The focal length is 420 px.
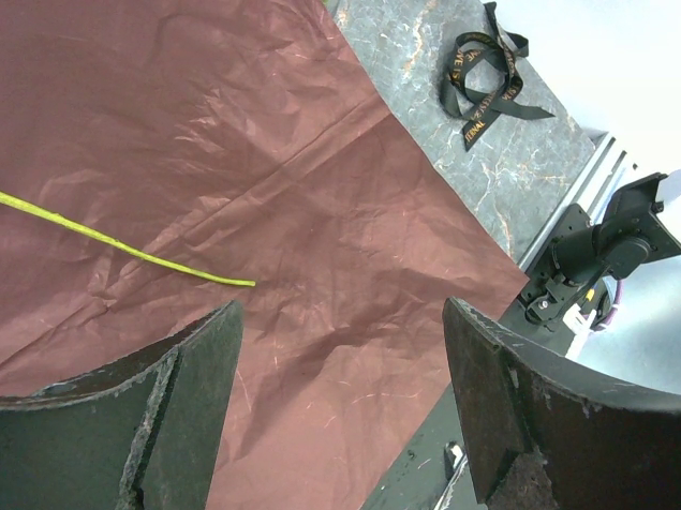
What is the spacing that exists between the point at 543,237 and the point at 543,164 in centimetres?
12.0

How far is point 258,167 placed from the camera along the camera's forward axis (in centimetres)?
39.8

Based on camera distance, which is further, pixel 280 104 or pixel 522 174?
pixel 522 174

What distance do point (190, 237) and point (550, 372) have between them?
12.62 inches

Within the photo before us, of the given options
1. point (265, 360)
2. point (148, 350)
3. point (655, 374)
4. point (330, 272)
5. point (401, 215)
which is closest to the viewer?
point (148, 350)

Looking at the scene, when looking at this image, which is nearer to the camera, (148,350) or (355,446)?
(148,350)

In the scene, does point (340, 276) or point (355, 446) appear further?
point (340, 276)

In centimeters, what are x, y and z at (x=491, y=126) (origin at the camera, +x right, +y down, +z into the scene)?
(20.7, -17.5, 56.9)

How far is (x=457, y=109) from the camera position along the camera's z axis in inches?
21.18

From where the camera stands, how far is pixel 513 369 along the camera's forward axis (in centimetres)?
8.9

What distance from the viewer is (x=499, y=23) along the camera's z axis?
672 mm

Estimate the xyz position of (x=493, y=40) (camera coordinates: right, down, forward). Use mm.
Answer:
(223, -313, 603)

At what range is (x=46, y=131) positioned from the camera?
1.086ft

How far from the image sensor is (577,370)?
0.09 meters

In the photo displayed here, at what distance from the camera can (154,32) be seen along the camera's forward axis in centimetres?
38.4

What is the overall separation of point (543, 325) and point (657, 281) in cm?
28.1

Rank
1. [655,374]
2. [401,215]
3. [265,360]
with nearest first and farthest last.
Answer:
[265,360] < [401,215] < [655,374]

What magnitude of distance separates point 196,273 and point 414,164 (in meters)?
0.25

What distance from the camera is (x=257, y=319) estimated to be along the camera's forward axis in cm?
35.8

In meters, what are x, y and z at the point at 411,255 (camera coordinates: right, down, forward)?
(0.073, 0.001, 0.431)

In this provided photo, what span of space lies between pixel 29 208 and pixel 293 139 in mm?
226

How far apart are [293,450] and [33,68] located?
0.37m

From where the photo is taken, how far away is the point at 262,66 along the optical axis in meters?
0.41
